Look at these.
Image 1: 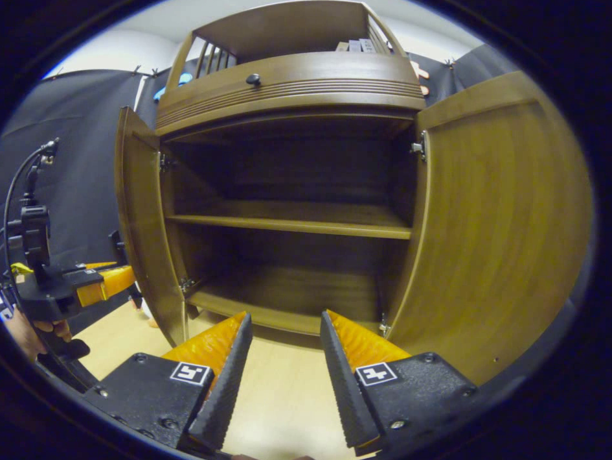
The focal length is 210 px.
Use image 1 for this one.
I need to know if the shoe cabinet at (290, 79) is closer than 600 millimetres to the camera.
yes
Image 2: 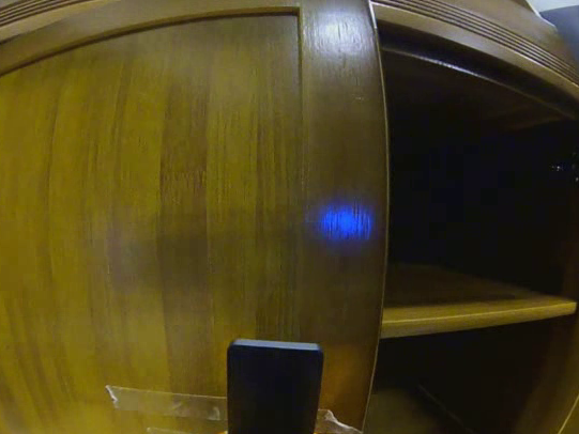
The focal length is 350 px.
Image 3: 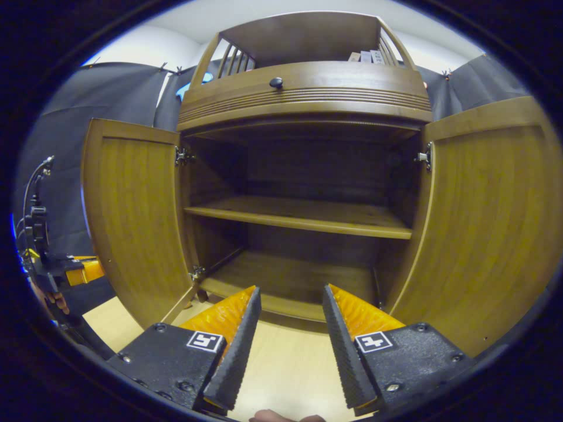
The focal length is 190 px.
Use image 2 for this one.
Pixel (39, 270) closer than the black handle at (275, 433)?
no
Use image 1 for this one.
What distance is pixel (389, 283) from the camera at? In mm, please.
459 millimetres
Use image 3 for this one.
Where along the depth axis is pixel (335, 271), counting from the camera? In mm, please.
617 millimetres
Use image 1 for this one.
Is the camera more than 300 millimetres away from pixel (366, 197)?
yes
